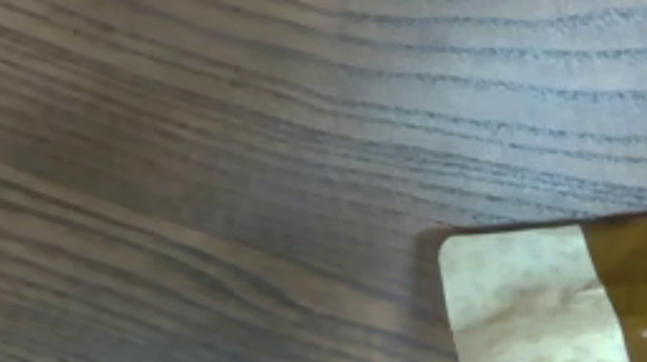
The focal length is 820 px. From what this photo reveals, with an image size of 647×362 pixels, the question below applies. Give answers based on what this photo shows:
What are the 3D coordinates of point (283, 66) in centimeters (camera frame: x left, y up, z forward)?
(1.2, 3.5, 24.9)

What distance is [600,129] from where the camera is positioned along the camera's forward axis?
251mm

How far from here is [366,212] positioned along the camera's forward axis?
0.254 meters

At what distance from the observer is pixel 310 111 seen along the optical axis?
0.251m

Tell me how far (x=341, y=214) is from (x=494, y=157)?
0.050m

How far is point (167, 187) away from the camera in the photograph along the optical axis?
0.253 metres

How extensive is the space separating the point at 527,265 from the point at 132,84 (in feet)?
0.429

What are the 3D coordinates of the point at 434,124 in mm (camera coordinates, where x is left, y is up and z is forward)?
(-34, 17, 251)

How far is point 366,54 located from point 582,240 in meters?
0.086

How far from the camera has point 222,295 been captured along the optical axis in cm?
25.6

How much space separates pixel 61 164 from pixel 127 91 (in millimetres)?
31

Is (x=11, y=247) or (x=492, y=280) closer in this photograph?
(x=492, y=280)

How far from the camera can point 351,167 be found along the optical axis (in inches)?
9.93

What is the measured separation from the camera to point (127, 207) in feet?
0.833

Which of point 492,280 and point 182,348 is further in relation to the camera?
point 182,348

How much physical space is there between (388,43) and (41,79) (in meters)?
0.107

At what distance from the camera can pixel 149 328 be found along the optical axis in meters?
0.257

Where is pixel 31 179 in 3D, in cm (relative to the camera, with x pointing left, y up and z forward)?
(9.1, 0.0, 25.3)

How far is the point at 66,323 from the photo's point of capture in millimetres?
257
